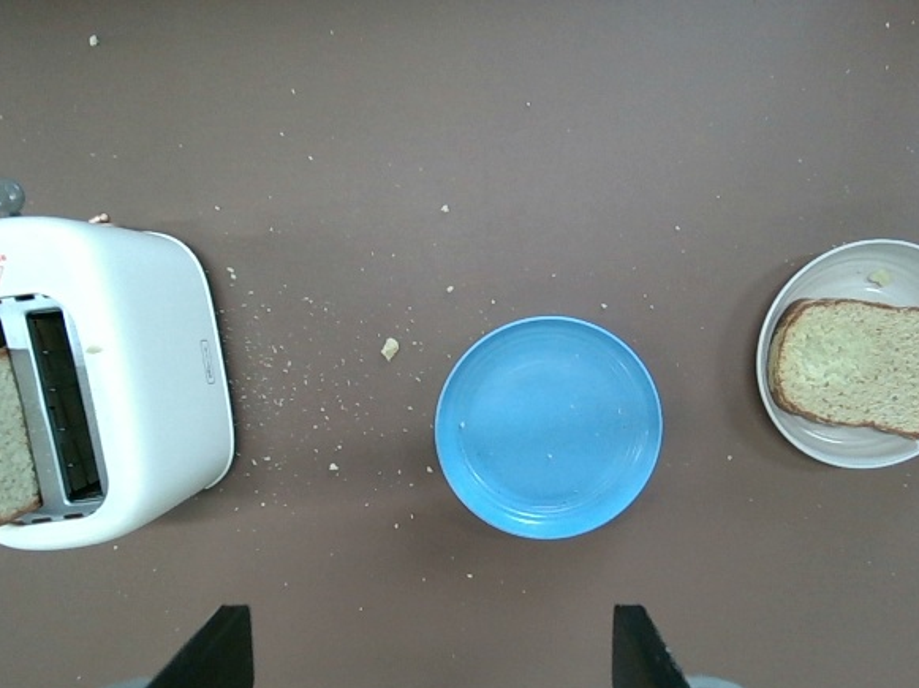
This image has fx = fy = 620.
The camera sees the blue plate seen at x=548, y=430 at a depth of 0.551 meters.
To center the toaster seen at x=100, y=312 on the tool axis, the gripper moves 0.229 meters left and 0.090 meters up.
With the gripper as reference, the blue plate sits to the right.
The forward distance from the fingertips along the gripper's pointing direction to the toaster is 0.233 meters.
